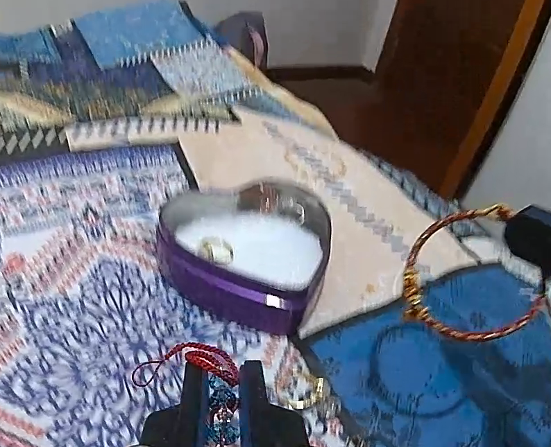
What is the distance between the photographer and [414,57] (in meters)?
1.913

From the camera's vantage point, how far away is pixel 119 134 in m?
0.305

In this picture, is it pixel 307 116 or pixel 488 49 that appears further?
pixel 488 49

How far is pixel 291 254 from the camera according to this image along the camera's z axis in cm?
24.0

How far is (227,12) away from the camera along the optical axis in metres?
1.544

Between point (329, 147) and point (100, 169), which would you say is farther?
point (329, 147)

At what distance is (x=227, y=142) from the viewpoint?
0.352 m

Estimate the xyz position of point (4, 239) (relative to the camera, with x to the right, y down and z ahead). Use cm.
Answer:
(-16.2, 0.6, 22.0)

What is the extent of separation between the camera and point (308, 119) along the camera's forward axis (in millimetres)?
596

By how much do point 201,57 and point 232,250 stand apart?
516mm

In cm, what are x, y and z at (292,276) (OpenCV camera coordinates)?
(0.9, 2.7, 21.5)

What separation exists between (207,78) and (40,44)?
1.085 feet

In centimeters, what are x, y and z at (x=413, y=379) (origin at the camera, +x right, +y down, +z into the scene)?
(7.3, 7.9, 20.4)

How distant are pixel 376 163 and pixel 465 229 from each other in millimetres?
102

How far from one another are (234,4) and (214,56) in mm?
1056

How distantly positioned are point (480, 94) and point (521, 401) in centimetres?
176.5

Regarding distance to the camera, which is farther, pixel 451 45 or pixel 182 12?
pixel 451 45

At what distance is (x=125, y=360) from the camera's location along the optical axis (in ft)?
0.606

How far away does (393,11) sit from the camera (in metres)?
1.941

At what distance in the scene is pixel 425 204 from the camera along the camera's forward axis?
1.150 ft

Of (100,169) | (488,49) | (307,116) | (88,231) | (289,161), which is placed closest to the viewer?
(88,231)

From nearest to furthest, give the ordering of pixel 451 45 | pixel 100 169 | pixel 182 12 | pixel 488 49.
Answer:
pixel 100 169 → pixel 182 12 → pixel 488 49 → pixel 451 45

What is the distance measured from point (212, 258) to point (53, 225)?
0.105 meters
